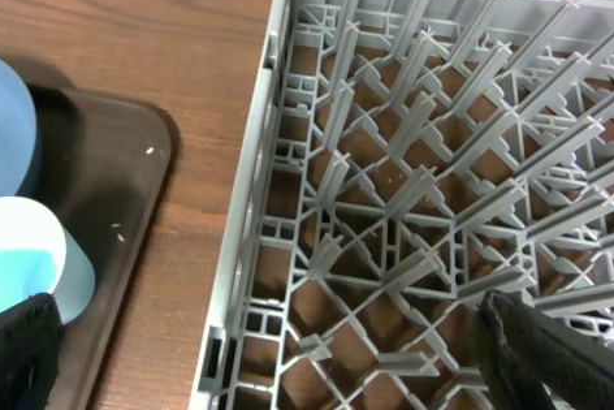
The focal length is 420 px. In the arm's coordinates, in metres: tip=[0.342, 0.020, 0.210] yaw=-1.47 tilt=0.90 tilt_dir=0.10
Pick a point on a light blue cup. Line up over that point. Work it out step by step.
Light blue cup: at (5, 258)
Going straight down, the gripper lands at: (261, 367)
Gap right in the image ≈ -0.164 m
Gap up in the image ≈ 0.061 m
Image right, in the arm's axes = (cos(yaw), sin(yaw)) = (cos(-1.47), sin(-1.47)) = (0.101, -0.995)
Image up, in the arm's axes = (-sin(yaw), cos(yaw)) = (0.995, 0.101)
Move = gap right · image right + gap up · image up = -0.164 · (0.101, -0.995) + 0.061 · (0.995, 0.101) = (0.044, 0.169) m
Goal = tip + move = (0.342, 0.020) + (0.044, 0.169) = (0.386, 0.189) m
Length of the move = √(0.044² + 0.169²) = 0.175 m
Lined up before moving (within 0.02 m)? 0.175 ≥ 0.02, so no
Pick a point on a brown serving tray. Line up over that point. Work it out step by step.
Brown serving tray: at (106, 138)
Going straight down, the gripper lands at: (261, 367)
Gap right in the image ≈ -0.135 m
Gap up in the image ≈ 0.178 m
Image right, in the arm's axes = (cos(yaw), sin(yaw)) = (cos(-1.47), sin(-1.47)) = (0.101, -0.995)
Image up, in the arm's axes = (-sin(yaw), cos(yaw)) = (0.995, 0.101)
Move = gap right · image right + gap up · image up = -0.135 · (0.101, -0.995) + 0.178 · (0.995, 0.101) = (0.163, 0.152) m
Goal = tip + move = (0.342, 0.020) + (0.163, 0.152) = (0.505, 0.172) m
Length of the move = √(0.163² + 0.152²) = 0.223 m
Lined up before moving (within 0.02 m)? 0.223 ≥ 0.02, so no
